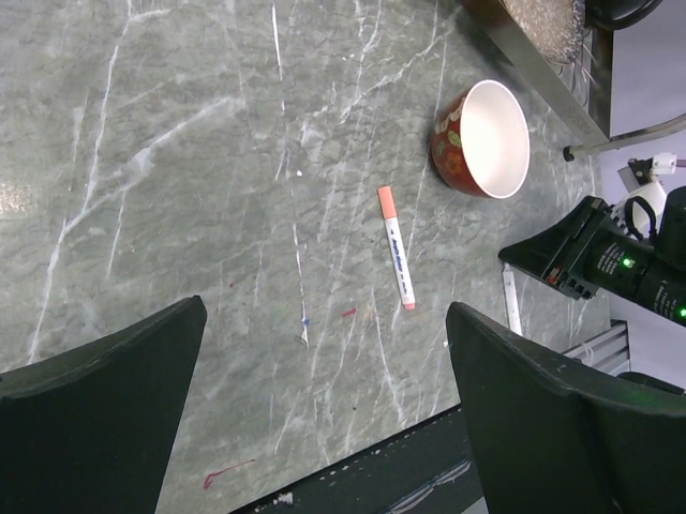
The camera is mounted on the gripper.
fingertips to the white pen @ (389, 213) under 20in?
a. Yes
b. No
a.
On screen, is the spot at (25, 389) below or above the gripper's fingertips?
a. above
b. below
b.
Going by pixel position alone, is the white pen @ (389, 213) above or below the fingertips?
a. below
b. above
b.
